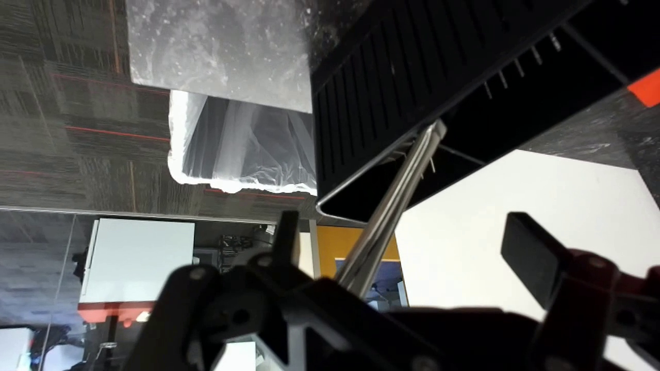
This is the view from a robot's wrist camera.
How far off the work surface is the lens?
Roughly 22.3 cm
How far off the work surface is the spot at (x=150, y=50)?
Roughly 0.0 cm
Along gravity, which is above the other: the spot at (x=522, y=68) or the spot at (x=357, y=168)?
The spot at (x=357, y=168)
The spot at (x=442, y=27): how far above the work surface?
Roughly 7.4 cm
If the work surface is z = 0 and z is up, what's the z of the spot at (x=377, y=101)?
Roughly 8.0 cm
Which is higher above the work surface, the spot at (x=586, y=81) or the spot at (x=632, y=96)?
The spot at (x=586, y=81)
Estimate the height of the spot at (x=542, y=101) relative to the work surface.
Roughly 10.3 cm
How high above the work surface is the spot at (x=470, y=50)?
Roughly 10.0 cm
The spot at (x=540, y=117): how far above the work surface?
Roughly 11.0 cm
